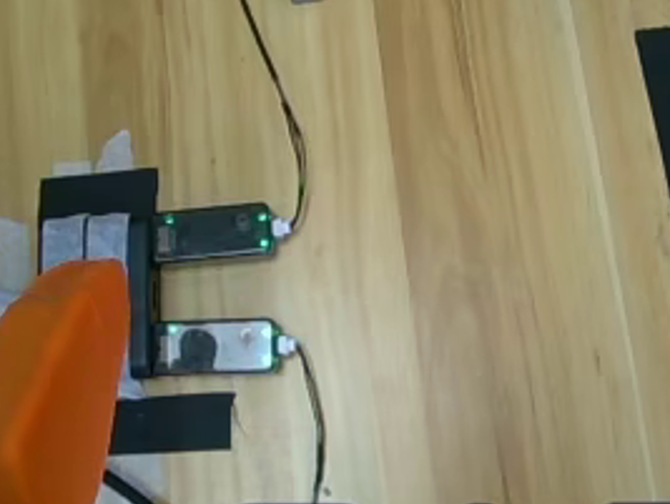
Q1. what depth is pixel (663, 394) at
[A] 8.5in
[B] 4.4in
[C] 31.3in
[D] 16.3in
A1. D

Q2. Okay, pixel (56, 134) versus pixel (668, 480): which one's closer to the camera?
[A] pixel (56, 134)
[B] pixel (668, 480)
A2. B

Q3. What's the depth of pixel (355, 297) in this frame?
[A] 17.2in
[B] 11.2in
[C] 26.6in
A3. A

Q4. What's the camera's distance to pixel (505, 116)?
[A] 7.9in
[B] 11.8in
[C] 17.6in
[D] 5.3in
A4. C

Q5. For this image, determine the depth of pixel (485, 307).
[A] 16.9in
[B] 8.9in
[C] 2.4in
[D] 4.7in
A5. A

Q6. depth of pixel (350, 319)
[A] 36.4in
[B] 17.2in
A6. B

